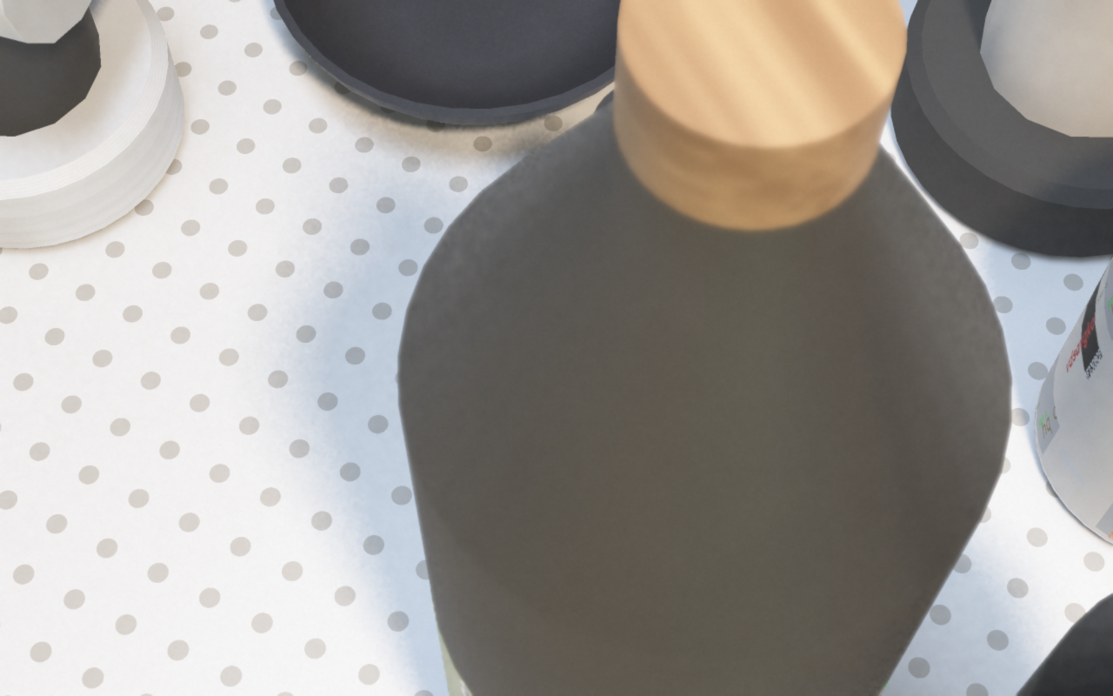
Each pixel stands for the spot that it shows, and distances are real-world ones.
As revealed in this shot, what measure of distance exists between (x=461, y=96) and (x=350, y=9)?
0.05 meters

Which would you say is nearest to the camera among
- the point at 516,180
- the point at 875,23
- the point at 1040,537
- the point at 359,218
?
the point at 875,23

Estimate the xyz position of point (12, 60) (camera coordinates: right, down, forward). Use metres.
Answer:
(-0.148, -0.078, 0.482)

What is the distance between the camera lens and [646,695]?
250 millimetres

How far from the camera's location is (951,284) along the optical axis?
0.23m

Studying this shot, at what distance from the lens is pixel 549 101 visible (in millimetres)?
519

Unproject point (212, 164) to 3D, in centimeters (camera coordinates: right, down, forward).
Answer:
(-10.6, -5.6, 54.6)

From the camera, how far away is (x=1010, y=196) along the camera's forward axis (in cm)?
50.9

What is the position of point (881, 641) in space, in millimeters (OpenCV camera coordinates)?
(46, 41, 250)

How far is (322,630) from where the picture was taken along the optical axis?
1.568ft

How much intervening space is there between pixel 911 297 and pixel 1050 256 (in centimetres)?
33.3

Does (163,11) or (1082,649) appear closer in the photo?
(1082,649)

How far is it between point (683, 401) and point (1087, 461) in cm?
28.7

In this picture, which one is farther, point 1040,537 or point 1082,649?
point 1040,537

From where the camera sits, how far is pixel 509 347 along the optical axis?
22.5cm

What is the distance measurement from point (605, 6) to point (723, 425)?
37.4cm

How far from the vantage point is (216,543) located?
489 millimetres

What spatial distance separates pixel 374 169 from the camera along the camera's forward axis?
54.6 centimetres

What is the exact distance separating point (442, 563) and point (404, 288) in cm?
26.9

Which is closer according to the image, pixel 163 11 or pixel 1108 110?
pixel 1108 110

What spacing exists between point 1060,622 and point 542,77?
0.739ft

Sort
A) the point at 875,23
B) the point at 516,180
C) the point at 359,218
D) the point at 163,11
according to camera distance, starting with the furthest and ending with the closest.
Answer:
1. the point at 163,11
2. the point at 359,218
3. the point at 516,180
4. the point at 875,23

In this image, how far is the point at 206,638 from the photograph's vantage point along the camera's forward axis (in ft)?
1.56
